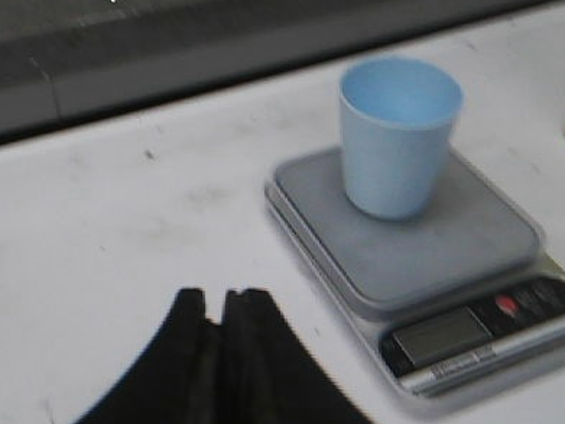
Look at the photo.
- distance camera the spot at (513,165)
Answer in a sentence.
- From where the picture was taken, the spot at (513,165) is about 59.1cm away.
- What's the distance to the spot at (354,381) from the camera position? Tell me briefly.
- The spot at (354,381) is at a depth of 43.1cm.
- what depth is the spot at (481,198) at
Tell me briefly.
- The camera is separated from the spot at (481,198) by 50.1cm.
- Less than 30cm between the lens and the spot at (197,64)? Reply YES or NO.
- NO
- From the camera, how far is the spot at (360,378)? Tell me briefly.
- The depth at the spot at (360,378) is 43.2cm.
- What is the distance between the camera and the spot at (528,90)? Tell me briefly.
- The spot at (528,90) is at a depth of 67.3cm.
- So how far is the spot at (513,165) from the spot at (528,90)? Answer in a sentence.
- From the spot at (513,165) to the spot at (528,90) it is 11.8cm.
